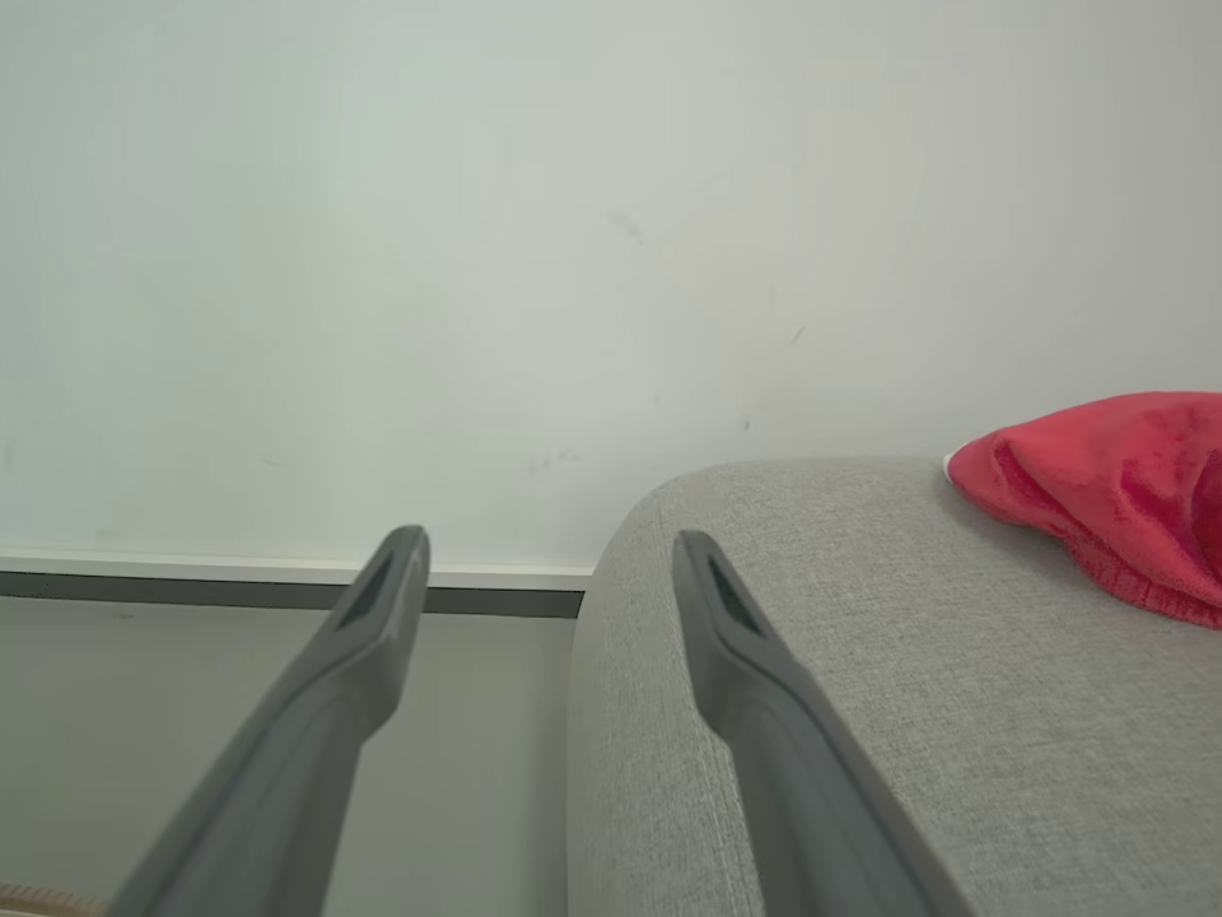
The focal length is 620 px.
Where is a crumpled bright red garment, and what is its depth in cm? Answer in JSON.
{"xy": [1185, 510], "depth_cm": 21.0}
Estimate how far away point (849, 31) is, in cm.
44.0
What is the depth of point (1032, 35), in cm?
43.5
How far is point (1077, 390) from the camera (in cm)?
58.0
